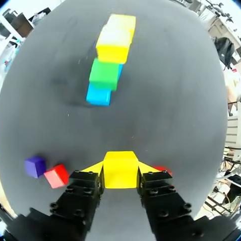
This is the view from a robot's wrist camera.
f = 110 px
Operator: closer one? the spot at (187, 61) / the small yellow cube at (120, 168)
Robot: the small yellow cube at (120, 168)
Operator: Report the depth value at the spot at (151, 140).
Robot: 16.6 cm
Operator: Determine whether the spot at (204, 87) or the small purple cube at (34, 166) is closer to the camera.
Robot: the small purple cube at (34, 166)
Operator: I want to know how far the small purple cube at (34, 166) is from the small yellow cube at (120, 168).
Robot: 15.4 cm
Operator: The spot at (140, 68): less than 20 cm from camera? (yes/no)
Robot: yes
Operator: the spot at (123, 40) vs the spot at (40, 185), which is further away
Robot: the spot at (40, 185)
